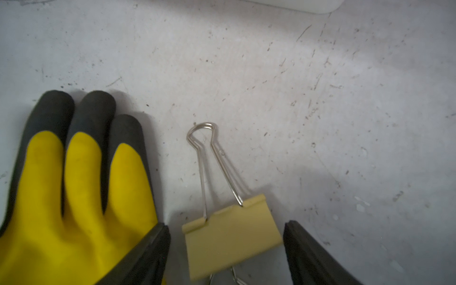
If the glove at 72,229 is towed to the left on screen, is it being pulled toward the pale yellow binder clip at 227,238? no
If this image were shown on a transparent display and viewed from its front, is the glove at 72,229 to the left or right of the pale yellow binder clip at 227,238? left
